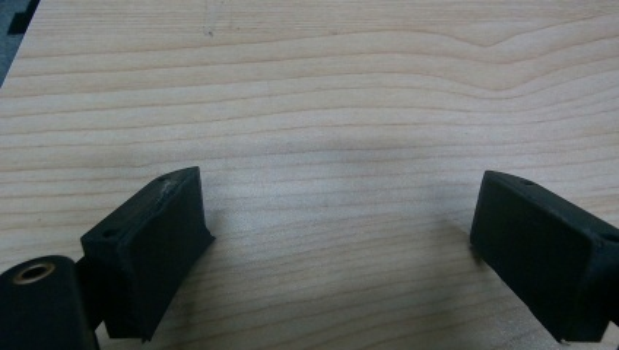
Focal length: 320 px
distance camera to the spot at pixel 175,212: 70 mm
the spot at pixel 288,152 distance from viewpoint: 117 mm
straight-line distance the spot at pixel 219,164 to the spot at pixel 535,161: 115 mm
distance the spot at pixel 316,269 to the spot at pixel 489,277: 54 mm
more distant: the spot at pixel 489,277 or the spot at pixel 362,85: The spot at pixel 362,85
